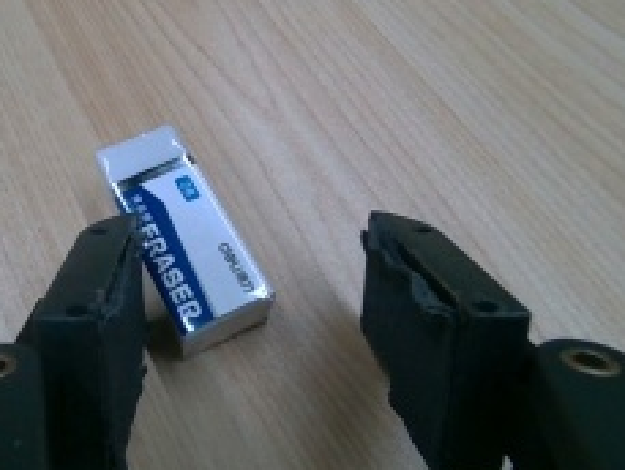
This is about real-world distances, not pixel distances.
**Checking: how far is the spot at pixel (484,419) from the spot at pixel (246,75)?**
approx. 9.6 cm

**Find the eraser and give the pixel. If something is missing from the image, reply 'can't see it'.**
(184,241)

